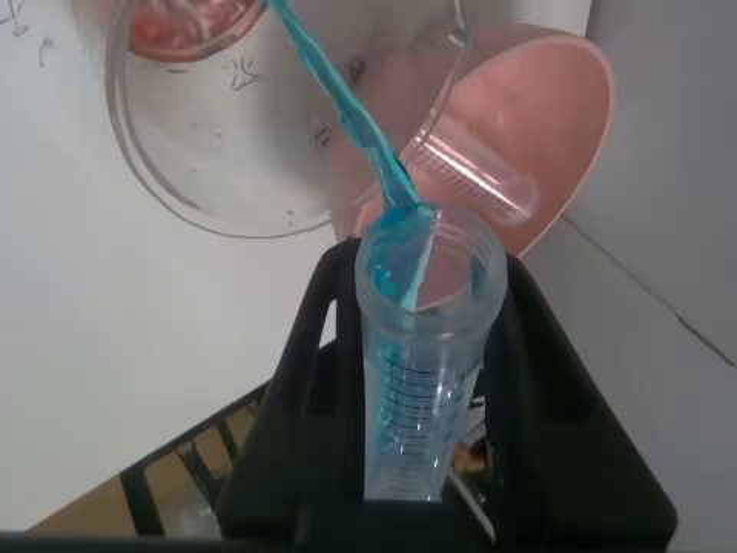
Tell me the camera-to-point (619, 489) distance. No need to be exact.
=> Around 7 centimetres
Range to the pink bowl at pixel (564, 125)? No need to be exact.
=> Around 26 centimetres
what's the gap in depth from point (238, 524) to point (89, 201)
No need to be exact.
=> Around 15 centimetres
